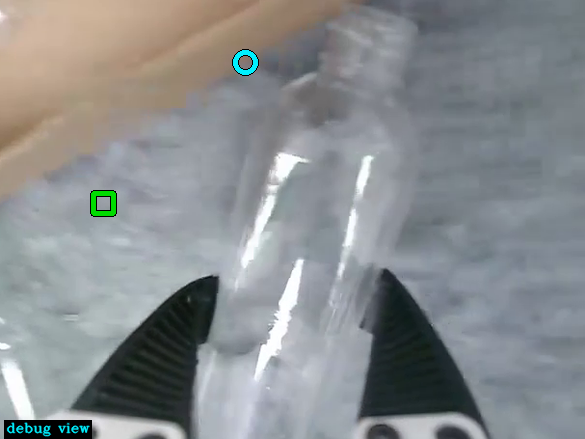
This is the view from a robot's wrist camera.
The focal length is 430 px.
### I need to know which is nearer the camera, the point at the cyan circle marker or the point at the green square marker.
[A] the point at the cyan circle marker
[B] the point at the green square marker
[A]

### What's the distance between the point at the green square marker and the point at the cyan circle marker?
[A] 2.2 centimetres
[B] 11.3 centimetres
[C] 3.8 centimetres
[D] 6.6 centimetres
[D]

